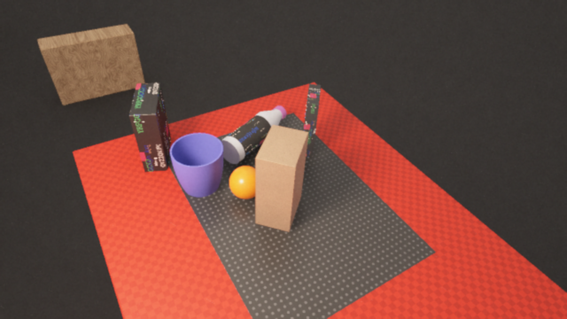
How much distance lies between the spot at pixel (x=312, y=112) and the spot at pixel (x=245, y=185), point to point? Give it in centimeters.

18.5

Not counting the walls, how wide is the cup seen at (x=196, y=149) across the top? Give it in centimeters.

8.4

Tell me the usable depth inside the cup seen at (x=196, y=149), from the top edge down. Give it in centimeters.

8.3

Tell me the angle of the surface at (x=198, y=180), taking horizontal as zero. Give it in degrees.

85

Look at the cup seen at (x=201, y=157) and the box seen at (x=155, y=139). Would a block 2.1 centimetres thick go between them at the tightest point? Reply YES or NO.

YES

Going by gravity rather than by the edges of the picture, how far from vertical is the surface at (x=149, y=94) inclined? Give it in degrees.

90

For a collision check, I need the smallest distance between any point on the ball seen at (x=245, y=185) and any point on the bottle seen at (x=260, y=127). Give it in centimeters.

3.9

